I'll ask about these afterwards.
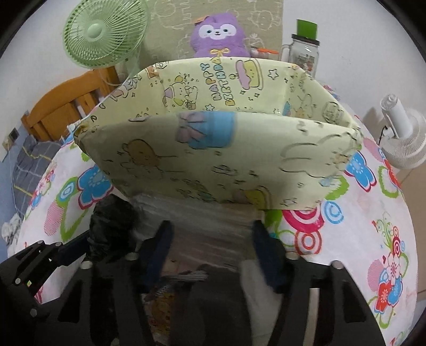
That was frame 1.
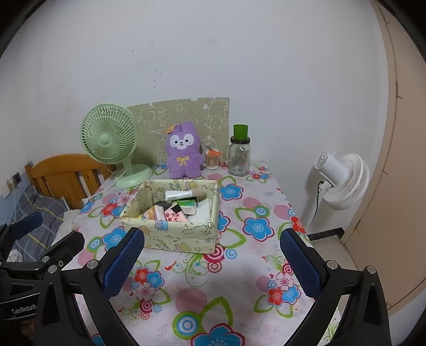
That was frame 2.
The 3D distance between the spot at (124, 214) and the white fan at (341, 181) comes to eighty-one centimetres.
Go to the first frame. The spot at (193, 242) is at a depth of thirteen centimetres.
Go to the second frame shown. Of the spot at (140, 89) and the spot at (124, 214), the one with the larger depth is the spot at (140, 89).
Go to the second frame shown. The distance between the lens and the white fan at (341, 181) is fifty-six centimetres.
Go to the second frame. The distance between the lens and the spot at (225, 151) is sixty-nine centimetres.
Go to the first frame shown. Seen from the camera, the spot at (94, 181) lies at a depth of nineteen centimetres.
